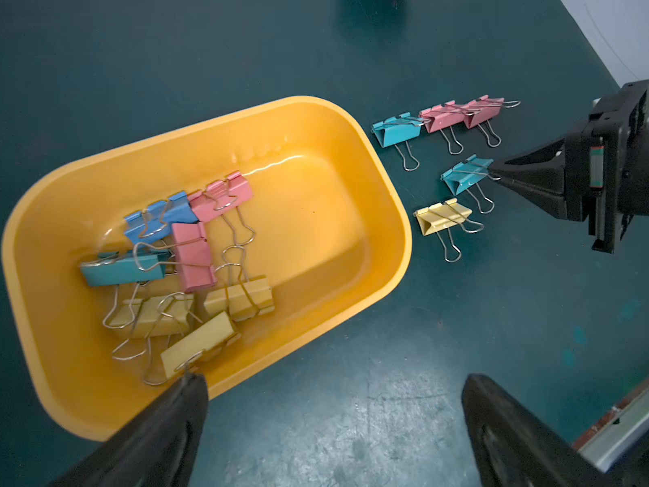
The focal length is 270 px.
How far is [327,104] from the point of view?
0.218m

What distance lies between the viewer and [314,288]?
0.243m

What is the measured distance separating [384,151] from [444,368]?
0.681 ft

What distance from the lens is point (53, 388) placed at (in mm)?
153

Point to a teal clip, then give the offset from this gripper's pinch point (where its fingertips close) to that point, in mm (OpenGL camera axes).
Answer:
(465, 176), offset (145, 114, -183)

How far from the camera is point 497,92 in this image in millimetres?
331

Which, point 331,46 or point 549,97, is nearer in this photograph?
point 331,46

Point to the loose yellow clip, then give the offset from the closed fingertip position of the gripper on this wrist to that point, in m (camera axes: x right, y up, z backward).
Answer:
[443, 217], offset (0.114, 0.073, -0.169)

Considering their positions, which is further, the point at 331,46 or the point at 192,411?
the point at 331,46

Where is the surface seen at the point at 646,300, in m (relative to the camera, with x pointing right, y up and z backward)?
(0.365, -0.061, -0.294)

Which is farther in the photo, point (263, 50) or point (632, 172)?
point (263, 50)

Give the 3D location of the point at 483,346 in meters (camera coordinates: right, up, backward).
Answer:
(0.152, -0.092, -0.256)

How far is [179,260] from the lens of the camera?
21.8cm

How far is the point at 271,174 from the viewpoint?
0.263 m

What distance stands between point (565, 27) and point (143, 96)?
0.572m

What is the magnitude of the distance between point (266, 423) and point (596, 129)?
0.298m

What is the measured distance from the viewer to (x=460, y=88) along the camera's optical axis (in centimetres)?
32.3

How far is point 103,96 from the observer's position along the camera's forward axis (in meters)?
0.260

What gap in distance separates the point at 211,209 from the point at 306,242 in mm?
85
